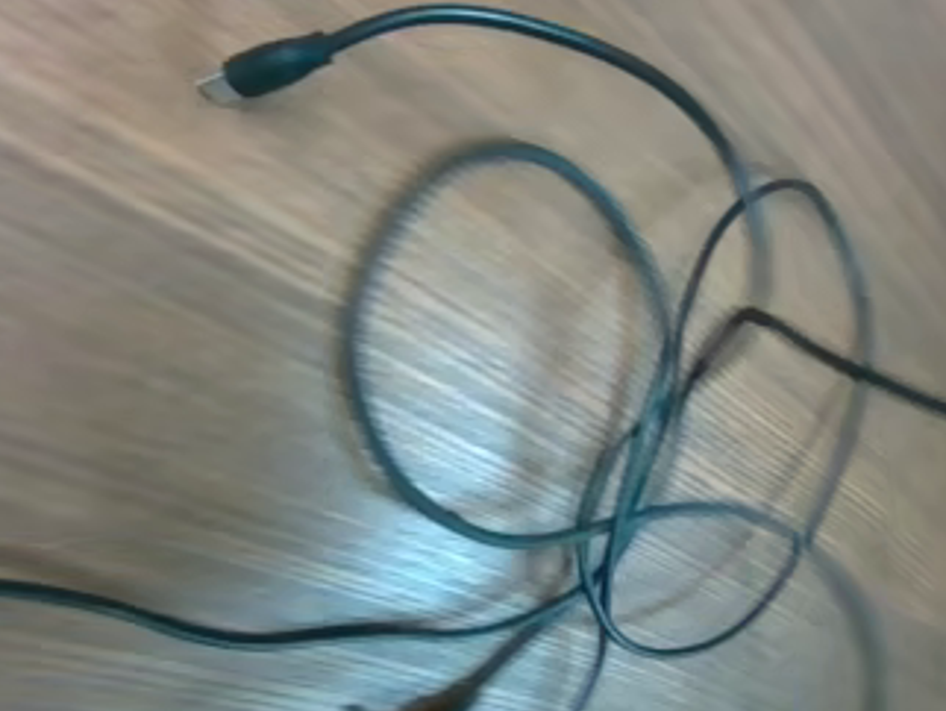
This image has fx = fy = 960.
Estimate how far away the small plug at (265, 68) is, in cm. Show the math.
Actual size ≈ 3.0 cm
Edge pixels: (201, 90), (329, 47)
Size in pixels = √((329 − 201)² + (90 − 47)²) = 135 px
Depth = focal length × actual size / size in pixels = 960 × 3.0 / 135 = 21.3 cm
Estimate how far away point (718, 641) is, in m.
0.363
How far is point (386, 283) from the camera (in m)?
0.234
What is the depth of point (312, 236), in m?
0.219
